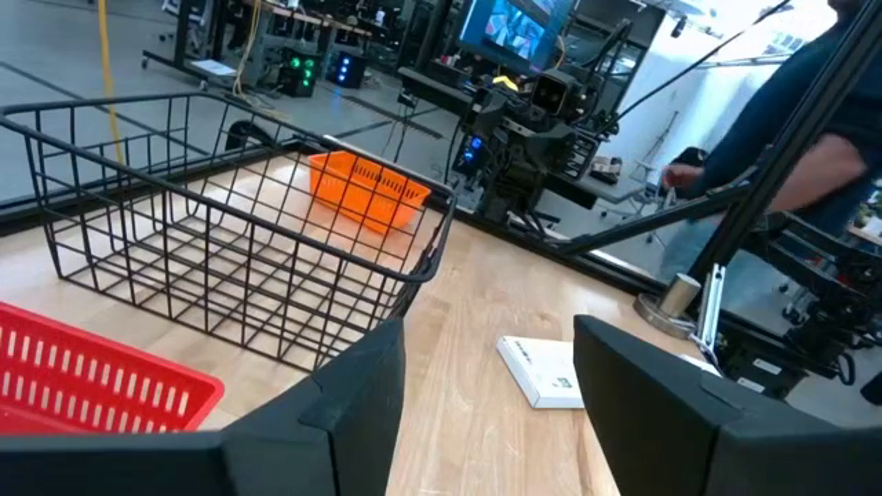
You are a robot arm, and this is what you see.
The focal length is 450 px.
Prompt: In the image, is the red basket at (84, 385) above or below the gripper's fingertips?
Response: below

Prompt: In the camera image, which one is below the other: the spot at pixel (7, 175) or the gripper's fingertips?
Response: the gripper's fingertips

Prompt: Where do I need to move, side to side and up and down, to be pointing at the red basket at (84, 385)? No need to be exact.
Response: 199 mm to the left and 89 mm down

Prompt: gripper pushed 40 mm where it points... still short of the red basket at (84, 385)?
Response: yes

